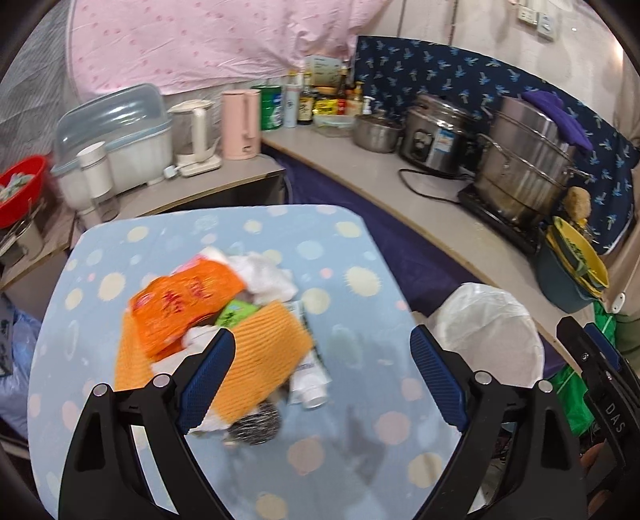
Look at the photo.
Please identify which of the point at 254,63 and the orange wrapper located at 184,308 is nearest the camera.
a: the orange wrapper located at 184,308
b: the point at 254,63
a
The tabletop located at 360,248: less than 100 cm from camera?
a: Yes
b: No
a
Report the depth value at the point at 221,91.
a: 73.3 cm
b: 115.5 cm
a
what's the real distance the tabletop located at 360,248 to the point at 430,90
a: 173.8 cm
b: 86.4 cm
b
